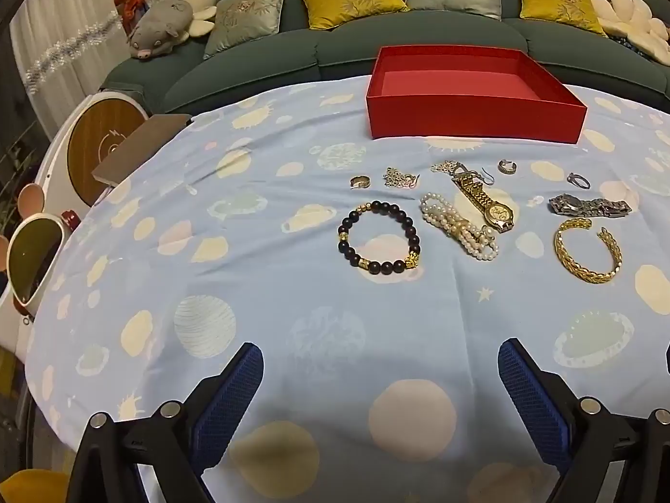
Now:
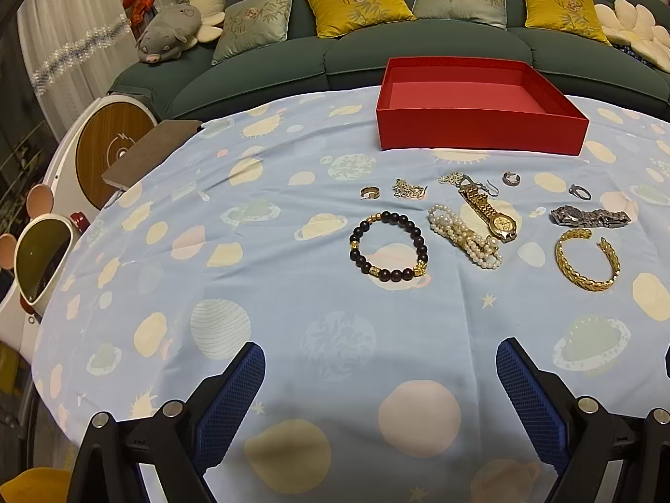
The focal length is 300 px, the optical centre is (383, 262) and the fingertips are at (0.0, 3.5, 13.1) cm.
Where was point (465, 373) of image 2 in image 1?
[460, 372]
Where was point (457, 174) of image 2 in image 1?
[451, 162]
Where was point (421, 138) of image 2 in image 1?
[413, 125]
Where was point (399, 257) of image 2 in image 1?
[390, 249]
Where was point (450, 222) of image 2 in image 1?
[443, 211]
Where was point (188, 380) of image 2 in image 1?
[173, 381]
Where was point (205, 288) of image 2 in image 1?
[189, 284]
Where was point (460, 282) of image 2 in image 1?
[454, 274]
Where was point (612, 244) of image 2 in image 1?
[613, 234]
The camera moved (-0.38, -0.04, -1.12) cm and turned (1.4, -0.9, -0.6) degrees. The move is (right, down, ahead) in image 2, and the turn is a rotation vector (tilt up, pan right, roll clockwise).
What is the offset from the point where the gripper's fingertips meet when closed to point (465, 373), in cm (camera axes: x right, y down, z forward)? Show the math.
Match in image 1: (460, 372)
Lens distortion: small
With the camera's turn undone = (460, 372) rotated by (-1.4, 0.9, 0.6) degrees = (465, 382)
Shift in y = 382 - 373 = 9 px, too small to triangulate
Depth by eye ~ 16.4 cm
Right of the camera ~ 4.8 cm
Down from the camera ~ 6.5 cm
From the fingertips = (right, down, depth) - fingertips = (4.8, 6.5, 16.4) - (0.0, 3.5, 13.1) = (4.8, 3.0, 3.3) cm
Between the fingers? no
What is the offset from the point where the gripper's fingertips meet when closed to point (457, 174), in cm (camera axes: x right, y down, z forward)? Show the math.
Match in image 1: (451, 162)
Lens distortion: small
With the camera's turn undone = (451, 162) rotated by (-1.4, 0.9, 0.6) degrees = (456, 170)
Shift in y = 170 - 174 = -4 px, too small to triangulate
Depth by eye ~ 27.3 cm
Right of the camera ~ 7.2 cm
Down from the camera ~ -8.5 cm
From the fingertips = (right, down, depth) - fingertips = (7.2, -8.5, 27.3) - (0.0, 3.5, 13.1) = (7.2, -12.0, 14.2) cm
Between the fingers? no
